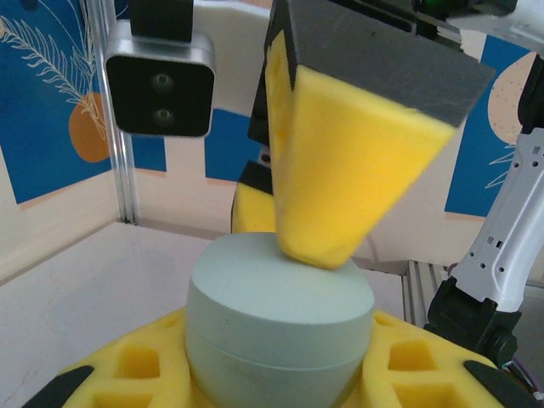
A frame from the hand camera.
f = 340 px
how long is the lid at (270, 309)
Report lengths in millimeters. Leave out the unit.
37
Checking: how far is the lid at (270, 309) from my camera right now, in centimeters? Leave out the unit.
5.8
